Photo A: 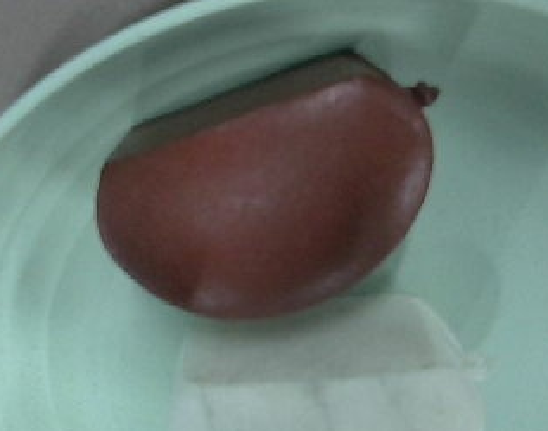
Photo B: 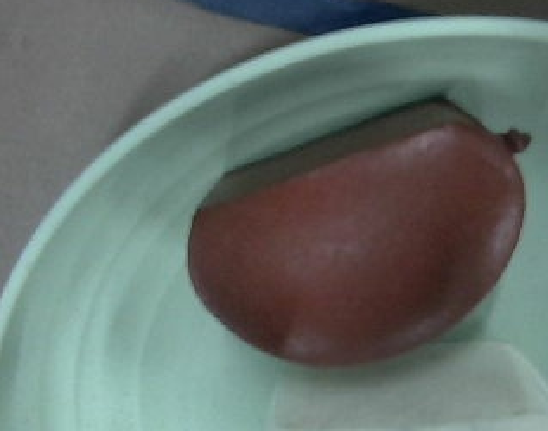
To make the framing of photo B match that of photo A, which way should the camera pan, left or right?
right
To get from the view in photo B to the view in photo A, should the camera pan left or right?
right
